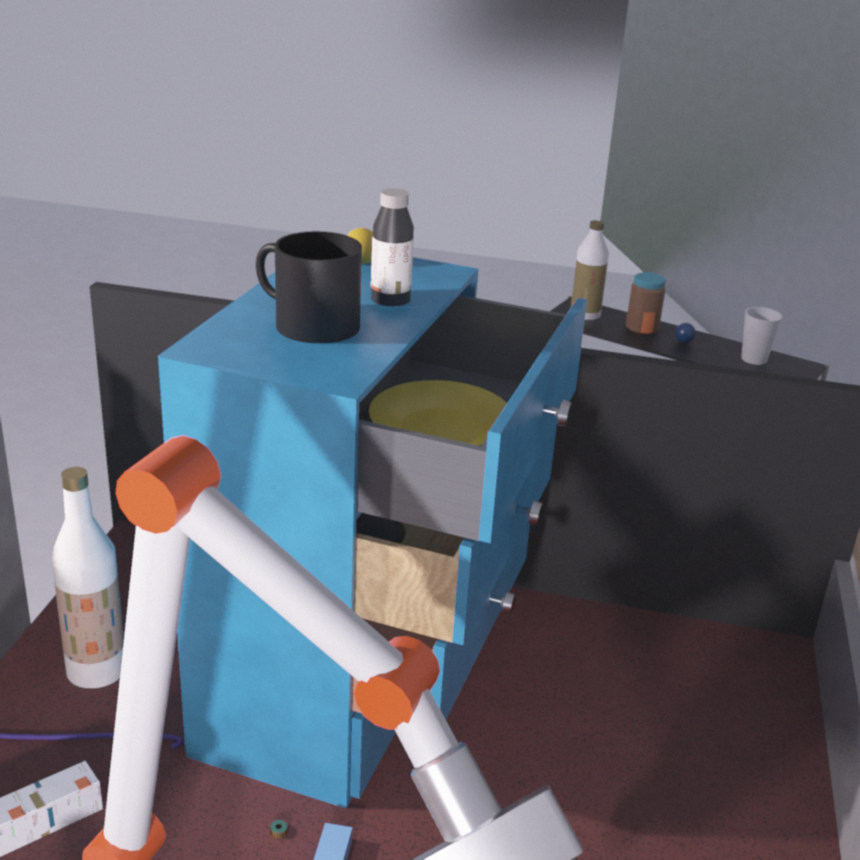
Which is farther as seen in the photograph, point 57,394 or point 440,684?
point 57,394

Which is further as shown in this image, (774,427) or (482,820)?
(774,427)

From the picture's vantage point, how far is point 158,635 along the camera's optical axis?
92.7 centimetres

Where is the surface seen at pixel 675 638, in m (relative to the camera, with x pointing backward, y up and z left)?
(-1.619, -0.297, -0.349)

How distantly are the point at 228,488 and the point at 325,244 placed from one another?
0.275 m

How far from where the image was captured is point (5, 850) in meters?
1.232

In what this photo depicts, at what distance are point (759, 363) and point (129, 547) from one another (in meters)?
1.326

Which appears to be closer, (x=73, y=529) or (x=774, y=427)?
(x=73, y=529)

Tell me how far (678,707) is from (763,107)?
3.394 metres

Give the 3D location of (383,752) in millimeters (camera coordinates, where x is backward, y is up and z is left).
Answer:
(-1376, -389, 57)

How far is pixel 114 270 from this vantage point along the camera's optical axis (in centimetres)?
515.6

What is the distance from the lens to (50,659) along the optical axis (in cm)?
151.2

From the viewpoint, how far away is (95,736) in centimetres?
138.8

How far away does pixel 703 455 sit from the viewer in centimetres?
153.8

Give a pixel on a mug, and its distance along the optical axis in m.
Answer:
[315,285], 1.133 m

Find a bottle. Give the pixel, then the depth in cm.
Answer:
(87, 590), 139.5 cm

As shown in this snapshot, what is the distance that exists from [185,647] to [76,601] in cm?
19.7

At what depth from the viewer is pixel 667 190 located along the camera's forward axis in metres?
5.178

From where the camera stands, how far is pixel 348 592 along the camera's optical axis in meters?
1.168
